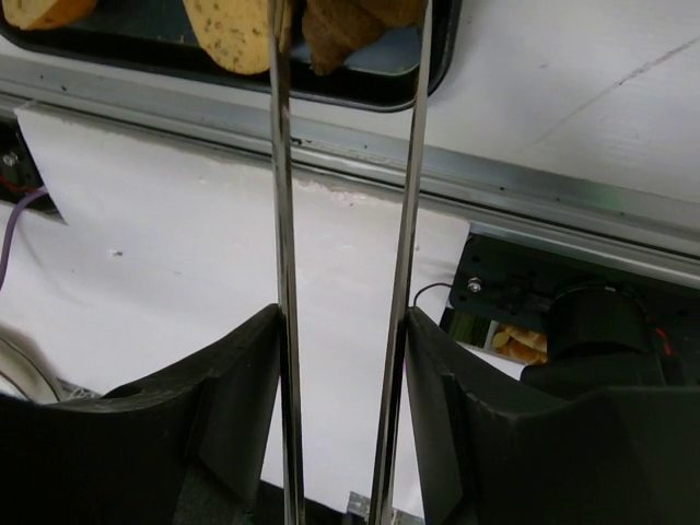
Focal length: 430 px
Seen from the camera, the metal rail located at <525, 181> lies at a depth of 283 millimeters.
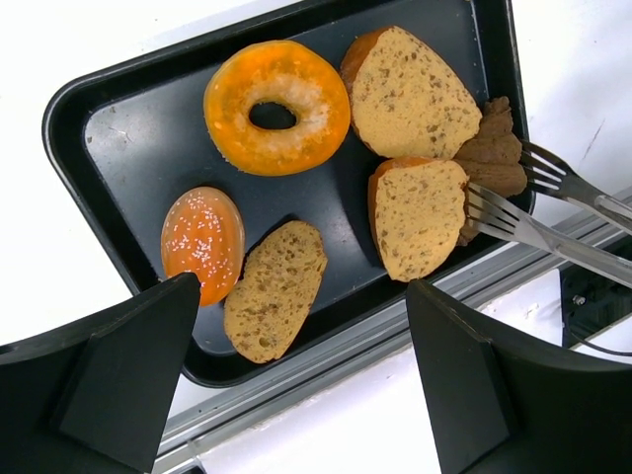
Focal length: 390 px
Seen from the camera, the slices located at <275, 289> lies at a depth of 292 millimeters.
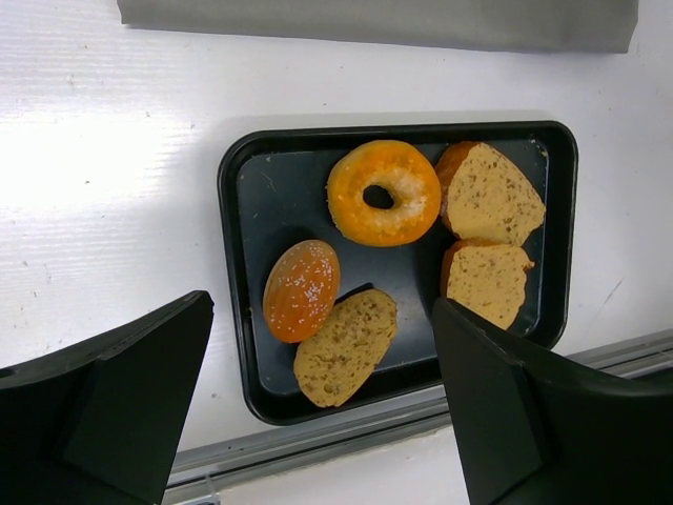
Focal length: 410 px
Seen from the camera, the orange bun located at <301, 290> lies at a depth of 303 millimeters.
